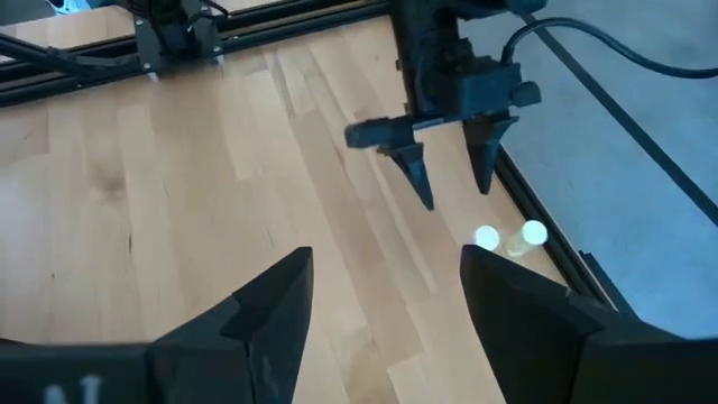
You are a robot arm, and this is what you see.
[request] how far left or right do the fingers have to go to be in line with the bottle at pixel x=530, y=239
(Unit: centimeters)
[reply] Right by 18.0 centimeters.
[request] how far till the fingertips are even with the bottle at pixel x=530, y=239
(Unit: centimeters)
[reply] 26.2 centimeters.
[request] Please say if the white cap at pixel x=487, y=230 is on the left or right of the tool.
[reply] Right.
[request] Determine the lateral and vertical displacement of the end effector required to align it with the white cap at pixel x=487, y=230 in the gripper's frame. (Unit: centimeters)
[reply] Right by 13.3 centimeters, down by 11.8 centimeters.
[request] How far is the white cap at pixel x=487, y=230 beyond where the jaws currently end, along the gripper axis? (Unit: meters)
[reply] 0.266 meters.
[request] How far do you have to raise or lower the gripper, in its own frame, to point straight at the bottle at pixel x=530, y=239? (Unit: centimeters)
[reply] Down by 12.7 centimeters.
